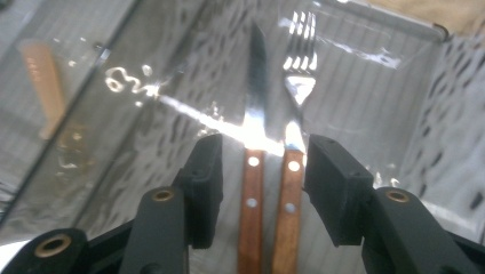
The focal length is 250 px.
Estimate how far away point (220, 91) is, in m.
0.193
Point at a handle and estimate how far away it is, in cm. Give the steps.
Location: (285, 252)
Edges: (278, 211), (300, 213)
Apparent size = √((300 − 278)² + (213 − 211)²) = 22 px
True size ≈ 1.4 cm
Distance from the camera = focal length × true size ÷ apparent size = 250 × 1.4 ÷ 22 = 15.9 cm
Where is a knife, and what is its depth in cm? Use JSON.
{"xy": [249, 247], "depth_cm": 15.8}
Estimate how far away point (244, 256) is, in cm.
15.7
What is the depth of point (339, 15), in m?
0.204
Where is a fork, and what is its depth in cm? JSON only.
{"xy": [300, 62], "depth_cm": 19.6}
